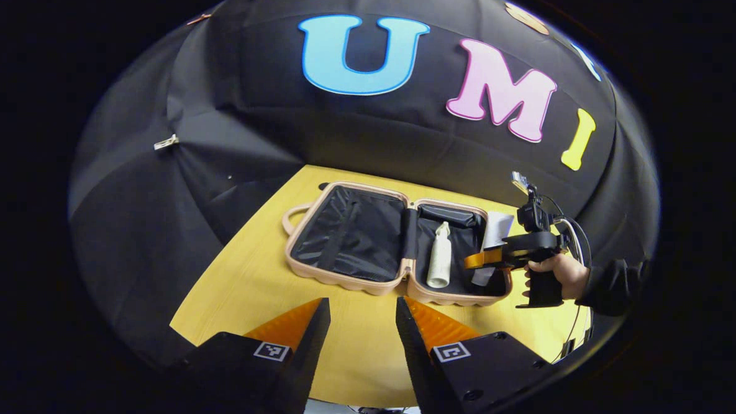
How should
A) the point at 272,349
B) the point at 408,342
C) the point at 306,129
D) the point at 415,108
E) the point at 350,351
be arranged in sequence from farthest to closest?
the point at 306,129 → the point at 415,108 → the point at 350,351 → the point at 408,342 → the point at 272,349

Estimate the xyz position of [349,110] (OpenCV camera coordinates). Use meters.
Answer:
(-0.054, -0.315, 0.519)

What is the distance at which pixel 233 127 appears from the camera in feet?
1.799

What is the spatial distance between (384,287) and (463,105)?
54.8cm

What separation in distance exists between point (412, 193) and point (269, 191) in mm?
577

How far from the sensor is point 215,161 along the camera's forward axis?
561 millimetres

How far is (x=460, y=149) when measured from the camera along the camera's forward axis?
0.565 m

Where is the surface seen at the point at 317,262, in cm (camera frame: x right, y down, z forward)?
(-9.6, 11.9, 36.3)

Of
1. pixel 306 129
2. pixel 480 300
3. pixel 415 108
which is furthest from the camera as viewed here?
pixel 306 129

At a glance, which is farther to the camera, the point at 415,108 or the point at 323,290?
the point at 415,108

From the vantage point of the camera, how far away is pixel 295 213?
53.9 cm

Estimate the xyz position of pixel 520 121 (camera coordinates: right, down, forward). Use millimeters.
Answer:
(466, -301, 428)

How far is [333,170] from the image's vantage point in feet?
2.513

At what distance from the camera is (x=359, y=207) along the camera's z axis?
0.526m

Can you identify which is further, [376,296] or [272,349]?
[376,296]

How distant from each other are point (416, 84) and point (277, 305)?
26.09 inches

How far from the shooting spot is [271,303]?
1.013 feet

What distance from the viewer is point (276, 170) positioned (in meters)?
0.738

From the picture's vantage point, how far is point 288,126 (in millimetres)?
586

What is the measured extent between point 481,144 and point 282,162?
714 millimetres

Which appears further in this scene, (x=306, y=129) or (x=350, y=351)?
(x=306, y=129)

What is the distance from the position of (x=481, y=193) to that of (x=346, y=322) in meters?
0.689

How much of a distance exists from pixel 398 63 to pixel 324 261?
56.4 centimetres
